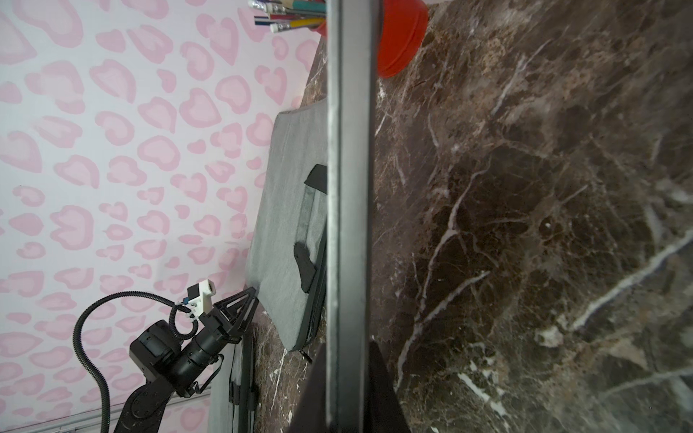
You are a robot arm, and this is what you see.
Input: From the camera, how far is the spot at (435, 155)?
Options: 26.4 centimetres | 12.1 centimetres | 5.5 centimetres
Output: 26.4 centimetres
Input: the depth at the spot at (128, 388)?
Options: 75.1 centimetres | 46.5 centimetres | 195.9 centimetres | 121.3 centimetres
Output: 75.1 centimetres
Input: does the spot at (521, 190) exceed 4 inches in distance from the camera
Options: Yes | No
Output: Yes
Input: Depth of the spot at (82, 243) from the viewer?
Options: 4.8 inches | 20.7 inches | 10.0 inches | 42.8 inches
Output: 20.7 inches
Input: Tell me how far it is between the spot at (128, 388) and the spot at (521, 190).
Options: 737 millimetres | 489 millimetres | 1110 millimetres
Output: 1110 millimetres
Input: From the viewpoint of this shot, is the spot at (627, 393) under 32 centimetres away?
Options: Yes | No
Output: Yes
